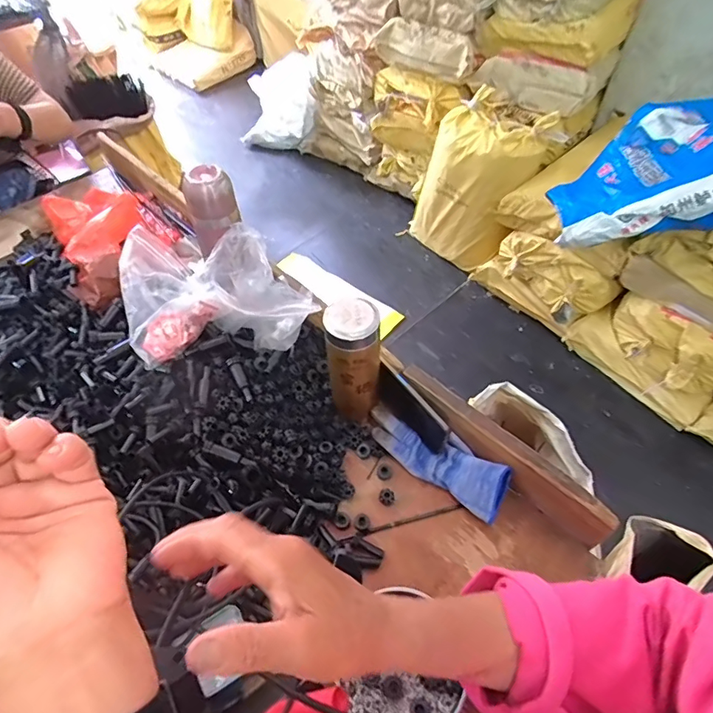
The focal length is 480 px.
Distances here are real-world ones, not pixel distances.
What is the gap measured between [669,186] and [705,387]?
661 millimetres

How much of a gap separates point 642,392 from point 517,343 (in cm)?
45.5

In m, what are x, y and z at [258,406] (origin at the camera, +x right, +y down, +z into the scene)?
(-0.128, 0.065, 0.625)

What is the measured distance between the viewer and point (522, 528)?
58.3 cm

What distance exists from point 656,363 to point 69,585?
1792 mm

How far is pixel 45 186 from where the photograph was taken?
1.226 metres

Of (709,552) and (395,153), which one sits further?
(395,153)

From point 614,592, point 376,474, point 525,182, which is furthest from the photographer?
point 525,182

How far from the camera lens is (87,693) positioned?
0.183 metres

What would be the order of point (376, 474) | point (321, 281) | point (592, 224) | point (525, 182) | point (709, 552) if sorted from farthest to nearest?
point (321, 281) > point (525, 182) > point (592, 224) > point (709, 552) > point (376, 474)

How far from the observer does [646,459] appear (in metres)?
1.610

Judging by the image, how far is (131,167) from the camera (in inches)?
37.60

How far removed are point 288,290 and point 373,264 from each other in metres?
1.485

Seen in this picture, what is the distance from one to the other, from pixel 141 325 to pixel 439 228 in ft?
5.353

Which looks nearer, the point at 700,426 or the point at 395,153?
the point at 700,426

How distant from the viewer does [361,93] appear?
214.1cm

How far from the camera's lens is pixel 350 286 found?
203.6 centimetres

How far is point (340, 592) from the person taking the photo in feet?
0.872

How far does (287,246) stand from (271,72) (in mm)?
925

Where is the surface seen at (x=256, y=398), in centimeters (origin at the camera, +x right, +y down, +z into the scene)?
(-13.2, 5.6, 62.7)

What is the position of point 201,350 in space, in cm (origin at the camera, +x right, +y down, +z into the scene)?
(-21.4, -0.9, 65.7)

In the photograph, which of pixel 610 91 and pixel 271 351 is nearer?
pixel 271 351

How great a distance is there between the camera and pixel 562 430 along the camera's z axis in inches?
32.25
